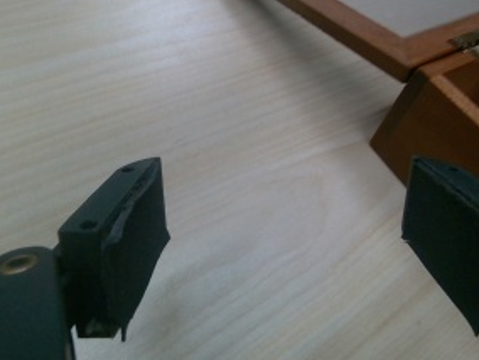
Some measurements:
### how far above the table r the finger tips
4.7 cm

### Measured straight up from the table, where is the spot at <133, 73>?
0.0 cm

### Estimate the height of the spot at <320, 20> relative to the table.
3.3 cm

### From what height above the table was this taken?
14.3 cm

